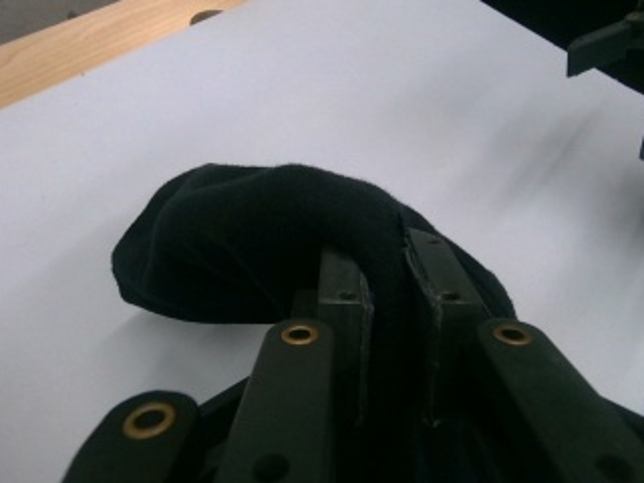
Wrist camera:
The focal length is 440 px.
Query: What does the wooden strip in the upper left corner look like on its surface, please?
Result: Light, with a faint wood grain
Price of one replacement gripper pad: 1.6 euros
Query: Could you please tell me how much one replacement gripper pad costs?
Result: 1.6 euros
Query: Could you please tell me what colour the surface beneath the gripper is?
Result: The surface is white, with a slightly lavender-grey tint.
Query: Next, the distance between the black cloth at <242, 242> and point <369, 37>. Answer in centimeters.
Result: The distance is about 39.2 cm.
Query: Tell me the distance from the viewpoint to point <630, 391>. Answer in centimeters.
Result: 27.4 cm from the camera.
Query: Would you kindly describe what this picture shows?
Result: A dark robotic gripper is holding a piece of black fabric above a pale surface, with a strip of light wood in the upper left corner.
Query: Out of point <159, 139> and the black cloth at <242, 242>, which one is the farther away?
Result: Point <159, 139>, by depth.
